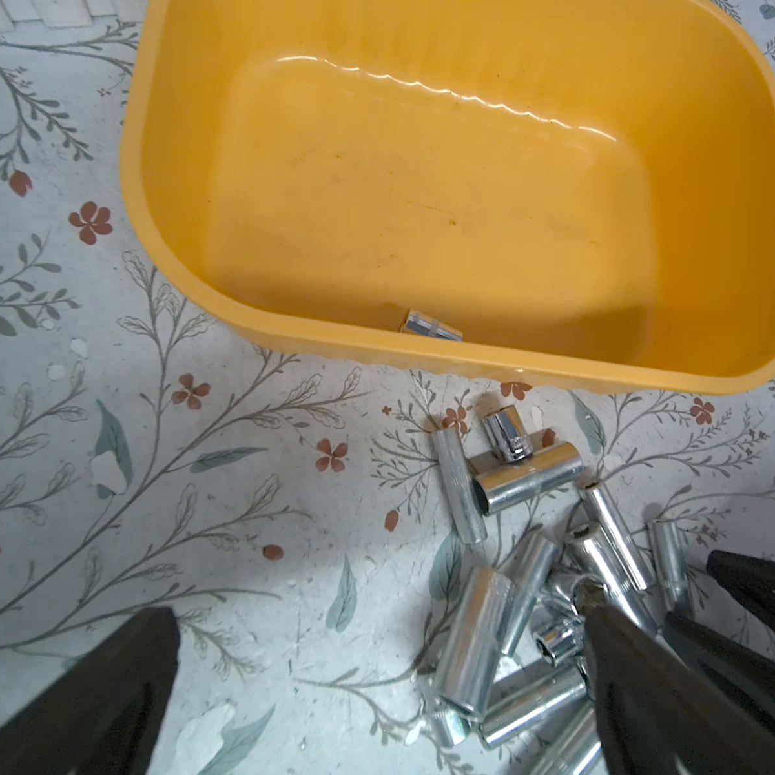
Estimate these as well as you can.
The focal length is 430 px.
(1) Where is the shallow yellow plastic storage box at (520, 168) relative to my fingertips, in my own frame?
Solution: The displacement from the fingertips to the shallow yellow plastic storage box in the end-effector frame is 6.5 centimeters to the right, 8.0 centimeters up and 18.0 centimeters forward.
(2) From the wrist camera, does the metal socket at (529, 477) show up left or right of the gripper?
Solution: To line up with the metal socket at (529, 477), the gripper must shift right.
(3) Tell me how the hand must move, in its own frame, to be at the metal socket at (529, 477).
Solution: Using the gripper's own axes, the move from the fingertips to the metal socket at (529, 477) is 5.8 centimeters to the right, 2.9 centimeters down and 8.5 centimeters forward.
